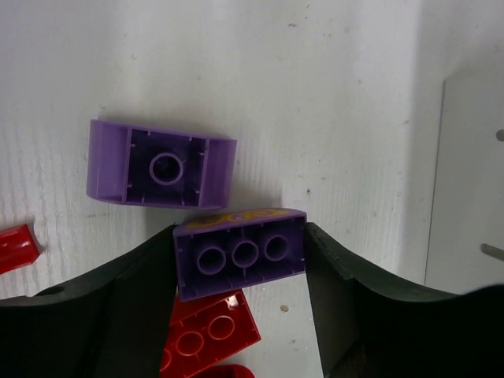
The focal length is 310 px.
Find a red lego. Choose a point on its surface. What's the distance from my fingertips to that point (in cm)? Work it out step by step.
Where the fingertips would meet: at (242, 231), depth ≈ 14.9 cm
Red lego: at (18, 248), depth ≈ 13.0 cm
Ahead = object depth - fingertip depth = 13.0 - 14.9 = -1.9 cm
Right of the fingertips ≈ -9.4 cm
Down from the fingertips ≈ 0.5 cm
Total distance = √(ahead² + right² + down²) = √((-1.9)² + (-9.4)² + 0.5²) = 9.6 cm
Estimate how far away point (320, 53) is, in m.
0.159
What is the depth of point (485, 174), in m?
0.166
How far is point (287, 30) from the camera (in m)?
0.152
